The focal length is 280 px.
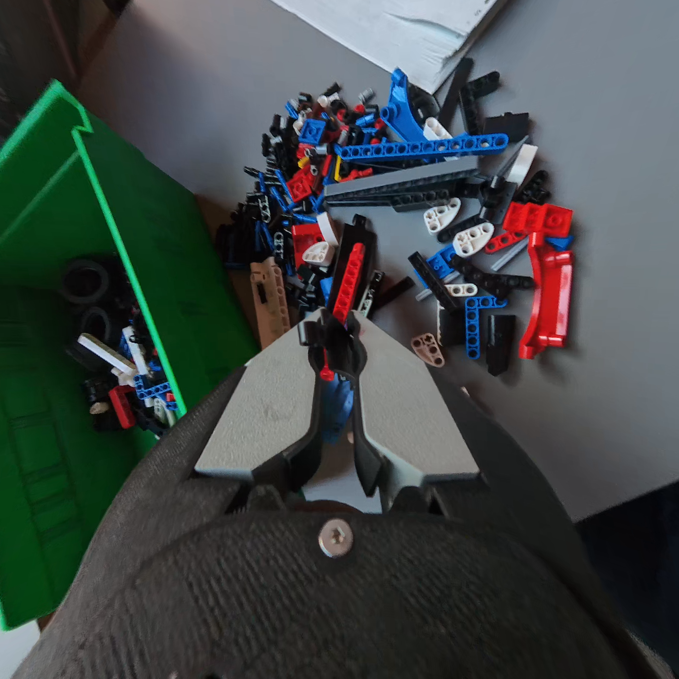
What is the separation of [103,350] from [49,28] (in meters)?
0.341

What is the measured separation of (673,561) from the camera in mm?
218

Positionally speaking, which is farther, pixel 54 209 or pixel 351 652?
pixel 54 209

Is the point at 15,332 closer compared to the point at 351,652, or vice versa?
the point at 351,652

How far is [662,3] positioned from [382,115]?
155 millimetres

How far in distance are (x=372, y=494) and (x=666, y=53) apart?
272mm

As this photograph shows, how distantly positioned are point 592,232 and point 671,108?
0.072 meters

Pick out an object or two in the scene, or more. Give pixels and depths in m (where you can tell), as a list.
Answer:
- green bin (110, 227)
- grey table (606, 331): 0.164 m

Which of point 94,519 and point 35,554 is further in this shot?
point 94,519

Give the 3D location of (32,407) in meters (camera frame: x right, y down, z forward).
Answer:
(-0.263, 0.058, 0.244)

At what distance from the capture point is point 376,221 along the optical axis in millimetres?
208

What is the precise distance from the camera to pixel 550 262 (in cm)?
16.8

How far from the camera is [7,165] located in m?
0.189

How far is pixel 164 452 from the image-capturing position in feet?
0.224

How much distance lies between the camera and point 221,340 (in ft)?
0.631

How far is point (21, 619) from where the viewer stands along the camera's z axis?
0.191 metres

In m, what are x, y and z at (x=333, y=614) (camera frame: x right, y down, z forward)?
(-0.001, 0.040, 0.042)

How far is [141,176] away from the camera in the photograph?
0.199 m
